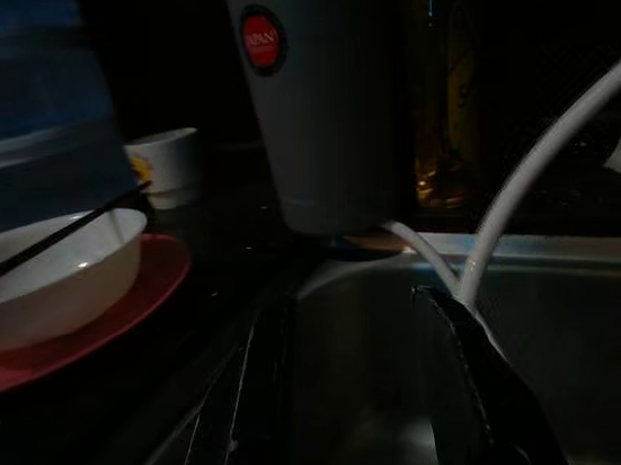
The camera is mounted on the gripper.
Looking at the point at (x=429, y=381) and the point at (x=529, y=314), the one further back is the point at (x=529, y=314).
In the real scene, the point at (x=369, y=332) and the point at (x=570, y=235) are separated by 17.4 cm, point to point.
From the viewpoint of this photo, the point at (x=425, y=155) is 38.1 cm away.
The point at (x=369, y=332) sits 38.0 cm from the camera.
The point at (x=570, y=235) has a depth from the camera of 33.6 cm.
